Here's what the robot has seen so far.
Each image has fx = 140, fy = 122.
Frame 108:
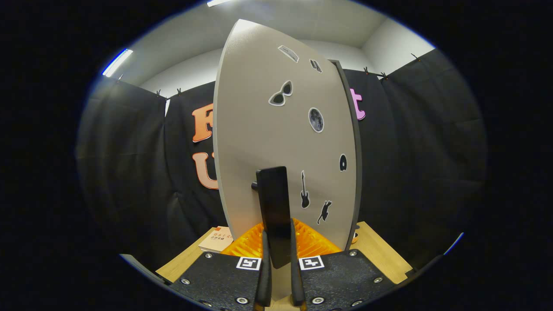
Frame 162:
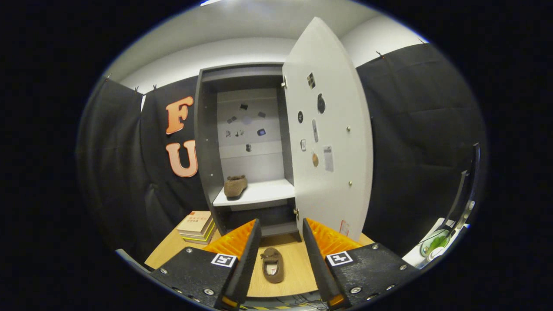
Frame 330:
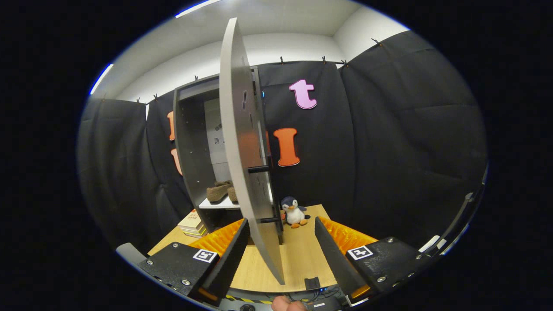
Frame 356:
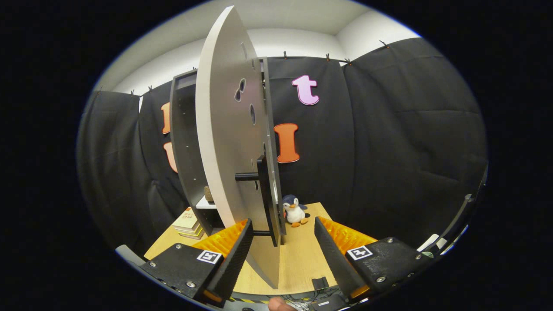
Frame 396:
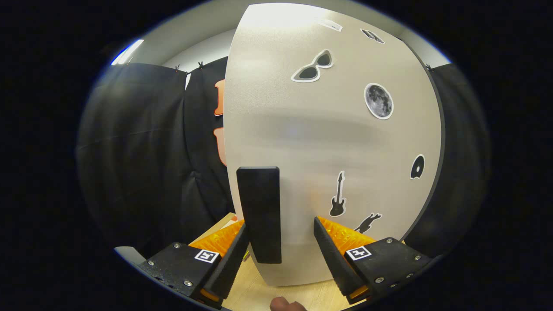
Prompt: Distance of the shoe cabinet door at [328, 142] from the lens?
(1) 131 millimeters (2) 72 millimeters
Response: (1)

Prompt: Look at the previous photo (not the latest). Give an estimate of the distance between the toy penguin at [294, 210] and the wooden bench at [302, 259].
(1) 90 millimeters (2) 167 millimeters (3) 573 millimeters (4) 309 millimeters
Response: (4)

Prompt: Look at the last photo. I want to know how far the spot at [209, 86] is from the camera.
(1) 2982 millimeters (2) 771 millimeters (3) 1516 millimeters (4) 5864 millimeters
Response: (2)

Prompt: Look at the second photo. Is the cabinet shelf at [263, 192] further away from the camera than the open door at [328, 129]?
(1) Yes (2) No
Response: (1)

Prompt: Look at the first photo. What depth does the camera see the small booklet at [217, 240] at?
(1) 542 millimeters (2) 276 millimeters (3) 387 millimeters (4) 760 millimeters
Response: (1)

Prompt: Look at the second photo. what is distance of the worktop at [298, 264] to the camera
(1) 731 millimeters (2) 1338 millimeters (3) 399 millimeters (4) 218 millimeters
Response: (3)

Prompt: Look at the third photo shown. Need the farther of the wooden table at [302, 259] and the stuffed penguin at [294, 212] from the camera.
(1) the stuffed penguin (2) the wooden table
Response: (1)

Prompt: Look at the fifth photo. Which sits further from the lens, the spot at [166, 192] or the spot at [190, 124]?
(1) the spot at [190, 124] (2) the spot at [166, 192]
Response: (1)

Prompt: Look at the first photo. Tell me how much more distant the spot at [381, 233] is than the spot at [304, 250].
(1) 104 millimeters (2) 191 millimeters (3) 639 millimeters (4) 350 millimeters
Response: (3)

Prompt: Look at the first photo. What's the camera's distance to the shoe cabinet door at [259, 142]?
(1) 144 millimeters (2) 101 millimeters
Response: (1)

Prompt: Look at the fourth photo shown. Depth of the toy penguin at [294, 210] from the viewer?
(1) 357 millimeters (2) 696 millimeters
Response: (2)

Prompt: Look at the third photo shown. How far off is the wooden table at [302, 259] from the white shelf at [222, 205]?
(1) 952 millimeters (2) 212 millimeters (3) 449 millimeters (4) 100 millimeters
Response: (3)

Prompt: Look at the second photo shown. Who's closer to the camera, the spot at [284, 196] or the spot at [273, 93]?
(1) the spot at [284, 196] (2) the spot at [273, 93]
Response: (1)

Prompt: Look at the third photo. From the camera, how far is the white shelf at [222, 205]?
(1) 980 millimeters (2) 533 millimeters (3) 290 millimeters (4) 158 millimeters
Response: (2)

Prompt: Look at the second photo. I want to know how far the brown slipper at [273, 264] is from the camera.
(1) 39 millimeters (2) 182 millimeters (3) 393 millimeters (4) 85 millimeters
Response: (3)

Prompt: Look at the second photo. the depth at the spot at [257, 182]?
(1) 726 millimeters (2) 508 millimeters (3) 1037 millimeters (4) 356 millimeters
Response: (1)

